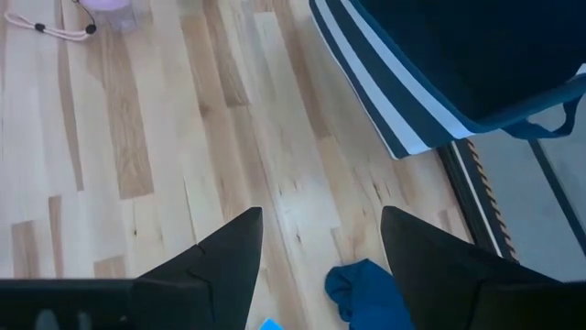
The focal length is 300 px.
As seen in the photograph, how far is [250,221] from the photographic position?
89mm

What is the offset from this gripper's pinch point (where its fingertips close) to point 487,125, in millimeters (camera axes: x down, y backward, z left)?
(-59, -179, -178)

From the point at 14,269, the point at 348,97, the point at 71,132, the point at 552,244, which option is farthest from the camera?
the point at 552,244

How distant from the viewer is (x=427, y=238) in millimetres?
76

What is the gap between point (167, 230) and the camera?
1.398 ft

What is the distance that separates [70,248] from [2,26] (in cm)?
37.0

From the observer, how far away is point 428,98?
0.301 meters

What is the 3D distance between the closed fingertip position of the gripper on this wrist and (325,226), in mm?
378

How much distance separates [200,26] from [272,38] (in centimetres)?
13.3

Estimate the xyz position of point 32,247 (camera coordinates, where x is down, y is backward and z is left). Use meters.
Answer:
(0.107, -0.385, 0.346)

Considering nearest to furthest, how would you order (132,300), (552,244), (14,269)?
(132,300)
(14,269)
(552,244)

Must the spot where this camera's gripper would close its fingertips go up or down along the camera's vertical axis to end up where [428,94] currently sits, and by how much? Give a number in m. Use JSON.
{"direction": "up", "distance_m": 0.090}

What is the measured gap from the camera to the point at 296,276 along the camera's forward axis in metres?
0.446

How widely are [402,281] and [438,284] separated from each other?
20 millimetres

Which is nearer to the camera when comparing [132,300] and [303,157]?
[132,300]

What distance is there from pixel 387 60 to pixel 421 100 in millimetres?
57

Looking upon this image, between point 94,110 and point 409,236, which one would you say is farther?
point 94,110

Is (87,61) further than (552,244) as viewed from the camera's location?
No

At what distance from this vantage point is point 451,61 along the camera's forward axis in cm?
56.3

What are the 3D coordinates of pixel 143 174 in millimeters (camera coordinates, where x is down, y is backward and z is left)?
(12, -441, 227)

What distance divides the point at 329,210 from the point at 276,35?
1.126 ft

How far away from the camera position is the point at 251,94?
516 mm

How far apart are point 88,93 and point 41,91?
0.063 m

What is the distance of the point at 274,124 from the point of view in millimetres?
510

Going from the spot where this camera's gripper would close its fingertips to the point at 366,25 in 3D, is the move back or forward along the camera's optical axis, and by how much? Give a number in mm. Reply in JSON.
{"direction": "forward", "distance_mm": 205}

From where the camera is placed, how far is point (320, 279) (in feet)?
1.484

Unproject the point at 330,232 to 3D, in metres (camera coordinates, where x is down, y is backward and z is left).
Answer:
(0.106, -0.477, -0.056)
